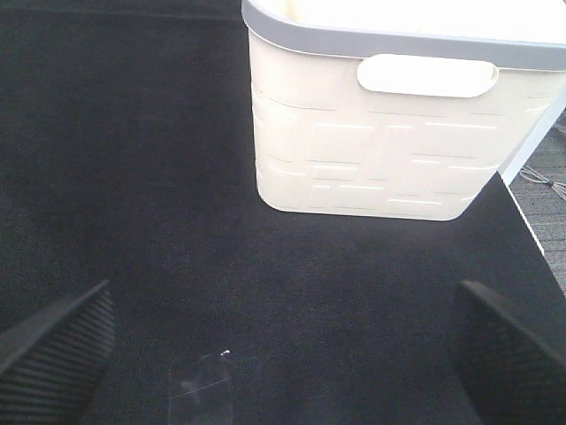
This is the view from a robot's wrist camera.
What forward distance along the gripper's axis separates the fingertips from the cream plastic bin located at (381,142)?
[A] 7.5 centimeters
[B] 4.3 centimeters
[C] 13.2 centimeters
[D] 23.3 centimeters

[D]

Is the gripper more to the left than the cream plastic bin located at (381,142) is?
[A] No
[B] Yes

[B]

